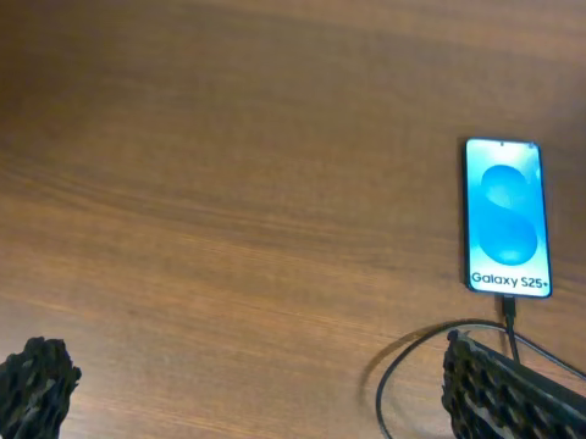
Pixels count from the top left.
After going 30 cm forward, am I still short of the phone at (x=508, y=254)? No.
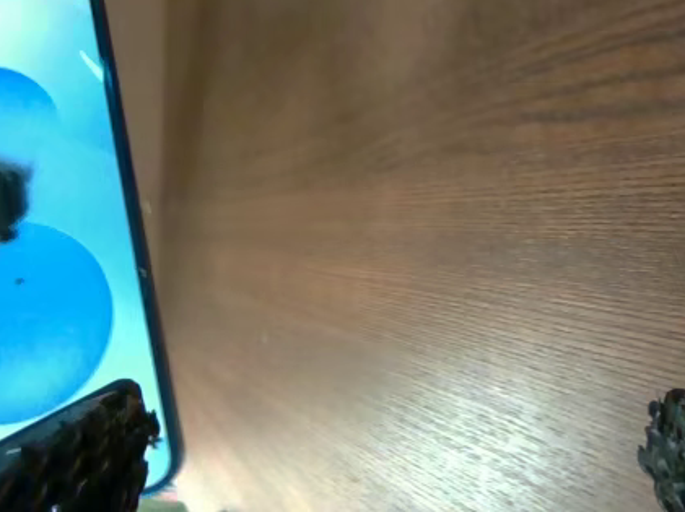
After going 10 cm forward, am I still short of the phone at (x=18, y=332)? No.
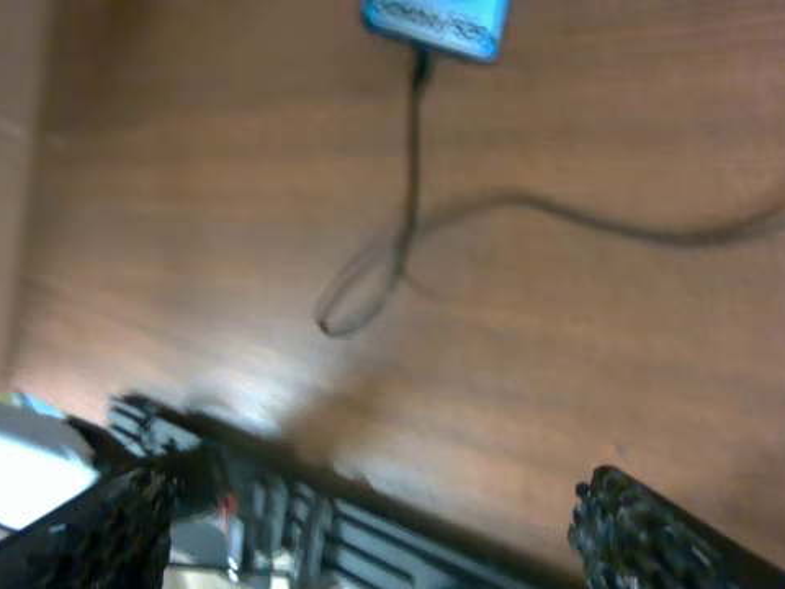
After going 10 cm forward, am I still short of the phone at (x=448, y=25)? Yes.
